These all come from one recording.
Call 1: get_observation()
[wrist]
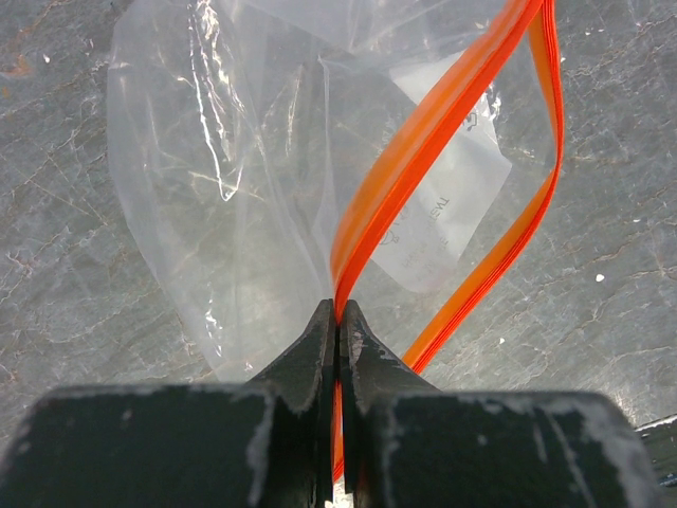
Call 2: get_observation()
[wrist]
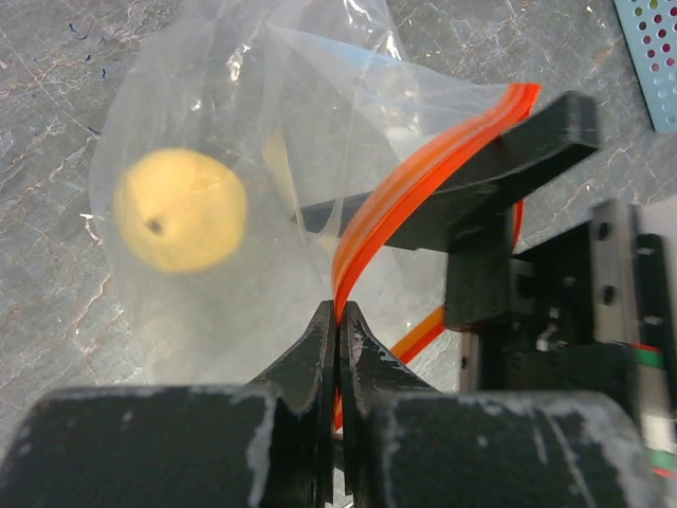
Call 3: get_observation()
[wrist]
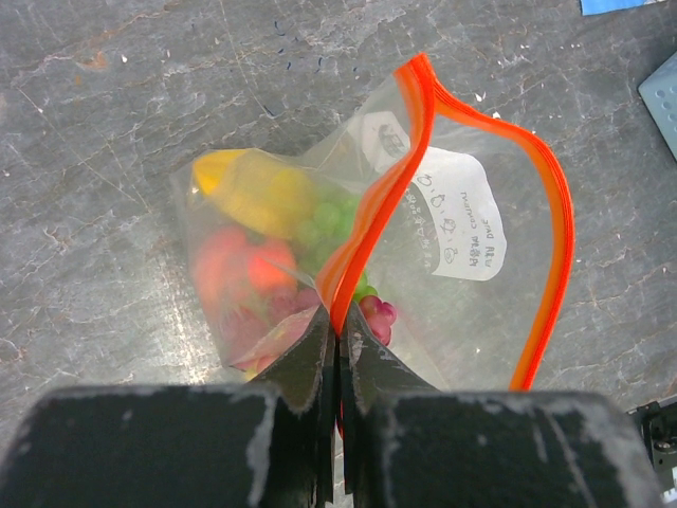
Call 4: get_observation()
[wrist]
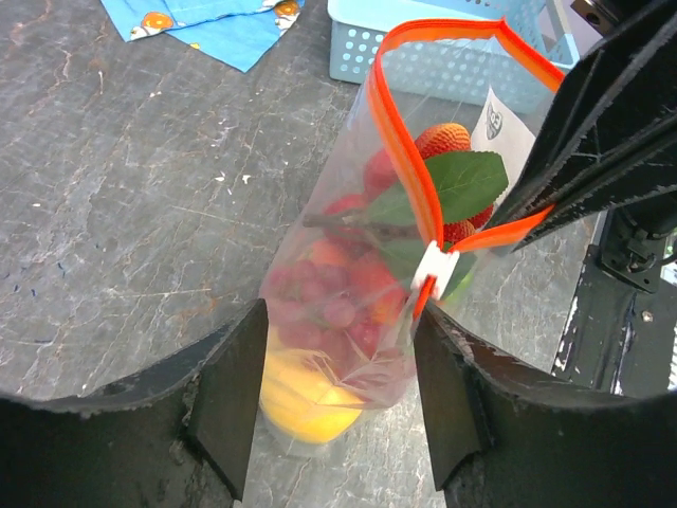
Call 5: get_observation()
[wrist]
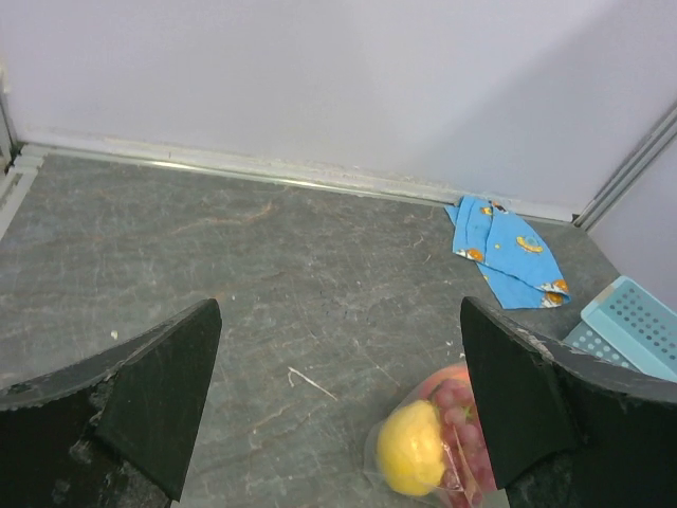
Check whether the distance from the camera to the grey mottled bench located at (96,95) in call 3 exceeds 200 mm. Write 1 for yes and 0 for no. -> 1
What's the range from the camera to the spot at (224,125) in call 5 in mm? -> Approximately 700 mm.
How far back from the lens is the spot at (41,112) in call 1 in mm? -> Approximately 292 mm.
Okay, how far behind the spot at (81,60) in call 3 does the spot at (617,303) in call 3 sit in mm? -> Approximately 145 mm.
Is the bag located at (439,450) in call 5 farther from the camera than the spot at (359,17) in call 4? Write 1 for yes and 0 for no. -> 0
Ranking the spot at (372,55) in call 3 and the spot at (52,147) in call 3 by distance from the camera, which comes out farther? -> The spot at (372,55) in call 3.
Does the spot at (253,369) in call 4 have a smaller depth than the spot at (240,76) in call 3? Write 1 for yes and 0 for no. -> 1
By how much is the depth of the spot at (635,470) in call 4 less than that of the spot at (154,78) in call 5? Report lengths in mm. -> 582 mm.
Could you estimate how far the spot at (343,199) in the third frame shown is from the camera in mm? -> Approximately 354 mm.
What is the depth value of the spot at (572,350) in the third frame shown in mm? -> Approximately 444 mm.
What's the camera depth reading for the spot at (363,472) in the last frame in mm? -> Approximately 436 mm.
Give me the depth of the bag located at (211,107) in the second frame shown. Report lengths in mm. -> Approximately 320 mm.
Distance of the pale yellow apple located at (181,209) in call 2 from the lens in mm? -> Approximately 319 mm.
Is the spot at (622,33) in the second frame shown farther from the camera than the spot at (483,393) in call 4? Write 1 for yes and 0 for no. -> 1
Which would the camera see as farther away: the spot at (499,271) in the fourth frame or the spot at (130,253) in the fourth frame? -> The spot at (499,271) in the fourth frame.
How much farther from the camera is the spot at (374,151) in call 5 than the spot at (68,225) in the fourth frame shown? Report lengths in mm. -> 438 mm.
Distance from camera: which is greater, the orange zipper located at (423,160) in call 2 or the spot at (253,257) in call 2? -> The spot at (253,257) in call 2.
